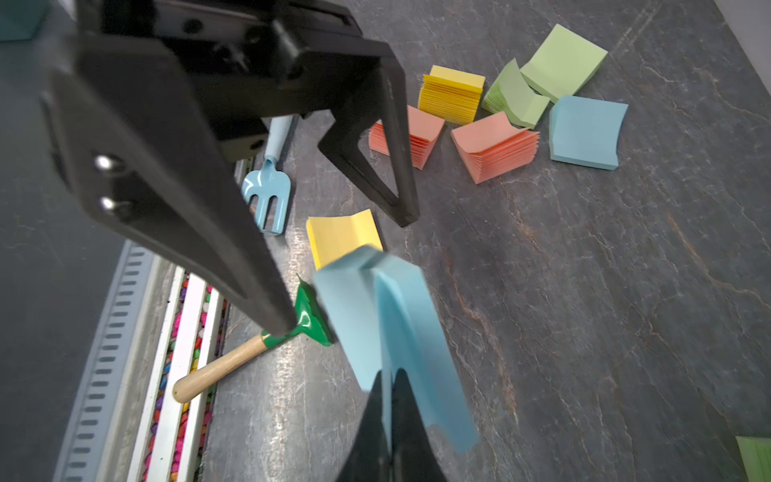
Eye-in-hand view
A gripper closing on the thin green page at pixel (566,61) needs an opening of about 0.078 m.
